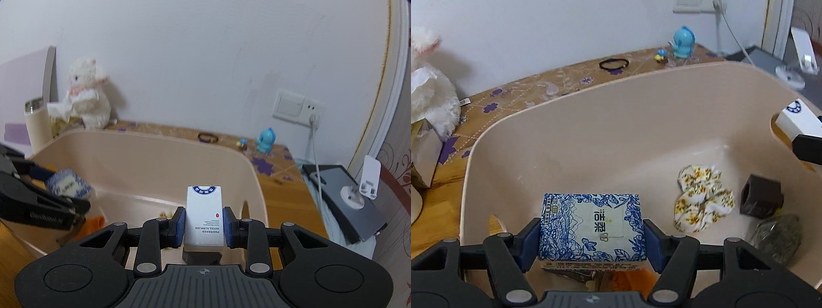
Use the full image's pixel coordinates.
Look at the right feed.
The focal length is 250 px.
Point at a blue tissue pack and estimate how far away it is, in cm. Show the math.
Position in the image: (592, 226)
Edges: (592, 270), (592, 193)
Span in the image = 270 - 193 = 77 px
Actual span: about 4.6 cm
Depth = focal length * actual span / span in the image = 250 * 4.6 / 77 = 14.9 cm
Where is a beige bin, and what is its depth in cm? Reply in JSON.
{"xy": [558, 106], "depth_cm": 19.6}
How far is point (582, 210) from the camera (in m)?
0.14
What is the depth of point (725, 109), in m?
0.25
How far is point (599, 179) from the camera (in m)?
0.26
